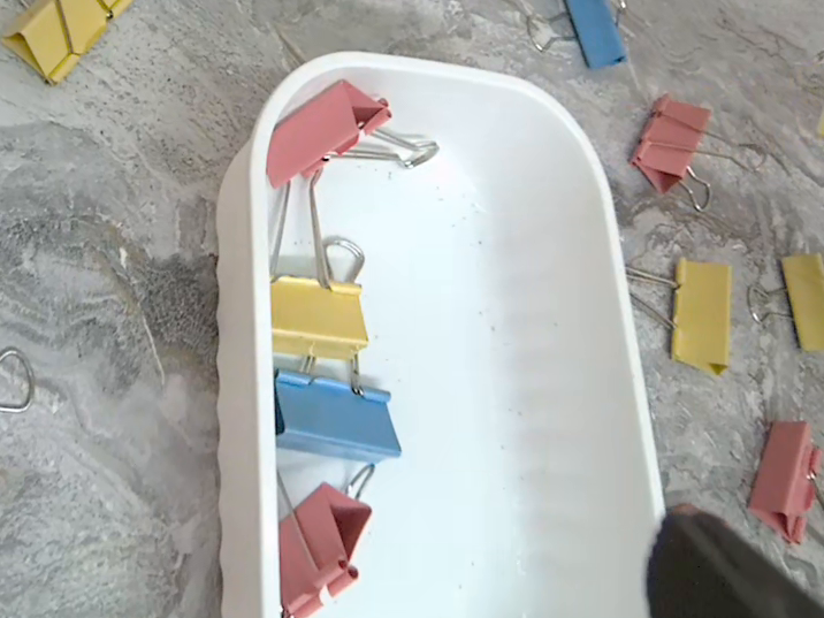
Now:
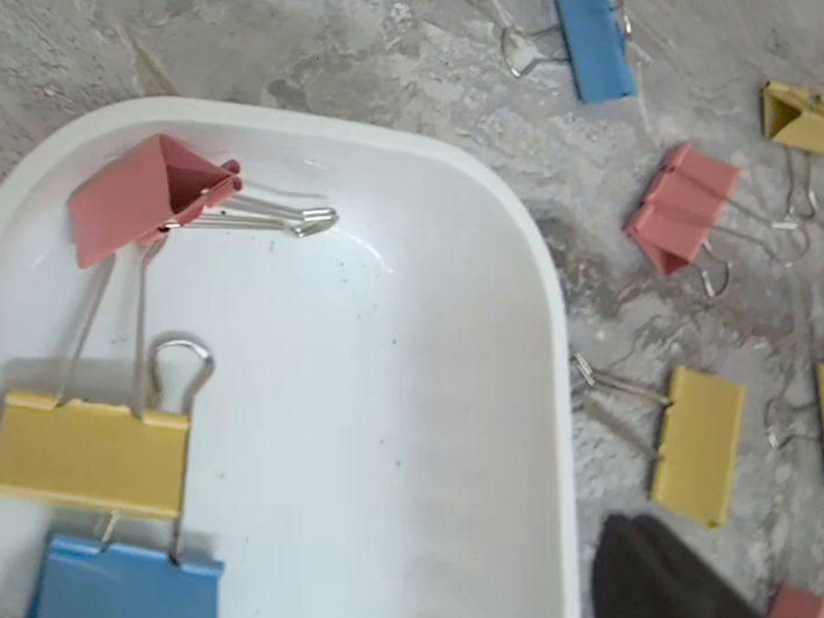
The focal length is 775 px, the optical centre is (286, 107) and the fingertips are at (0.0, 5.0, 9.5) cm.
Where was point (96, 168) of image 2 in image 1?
[293, 108]
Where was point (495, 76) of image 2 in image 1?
[525, 51]
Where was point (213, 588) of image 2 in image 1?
[386, 408]
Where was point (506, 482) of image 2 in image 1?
[581, 319]
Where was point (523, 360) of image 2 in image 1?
[584, 231]
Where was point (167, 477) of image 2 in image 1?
[356, 322]
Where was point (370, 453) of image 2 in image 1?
[473, 321]
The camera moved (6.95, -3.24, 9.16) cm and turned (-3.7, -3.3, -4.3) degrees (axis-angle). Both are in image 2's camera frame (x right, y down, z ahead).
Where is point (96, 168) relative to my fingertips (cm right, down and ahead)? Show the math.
In image 1: (293, 108)
Lens distortion: small
Without the rotation = (293, 108) rotated by (3.7, 3.3, 4.3) degrees = (340, 60)
Disparity in x = 340 - 96 = 244 px
Pixels from centre = 340 - 286 = 54 px
Depth = (focal length * move right - pixels from centre * move ahead) / disparity = (775 * 6.95 - 54 * 9.16) / 244 = (5386.25 - 494.64) / 244 = 4891.61 / 244 = 20.0 cm
Right of the camera = (x - centre x) * depth / focal length = (96 - 286) * 20.0 / 775 = -4.9 cm
Down from the camera = (y - centre y) * depth / focal length = (168 - 107) * 20.0 / 775 = 1.6 cm
Offset = (right, down, depth) - fingertips = (-4.9, 1.6, 20.0) - (0.0, 5.0, 9.5) = (-4.9, -3.4, 10.5) cm
Would closing now pinch that exact spot? no
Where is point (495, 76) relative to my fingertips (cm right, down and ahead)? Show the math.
In image 1: (525, 51)
Lens distortion: small
Without the rotation = (525, 51) rotated by (3.7, 3.3, 4.3) degrees = (582, 19)
Disparity in x = 582 - 495 = 87 px
Pixels from centre = 582 - 286 = 296 px
Depth = (focal length * move right - pixels from centre * move ahead) / disparity = (775 * 6.95 - 296 * 9.16) / 87 = (5386.25 - 2711.36) / 87 = 2674.89 / 87 = 30.7 cm
Right of the camera = (x - centre x) * depth / focal length = (495 - 286) * 30.7 / 775 = 8.3 cm
Down from the camera = (y - centre y) * depth / focal length = (76 - 107) * 30.7 / 775 = -1.2 cm
Offset = (right, down, depth) - fingertips = (8.3, -1.2, 30.7) - (0.0, 5.0, 9.5) = (8.3, -6.2, 21.2) cm
Would closing now pinch that exact spot? no
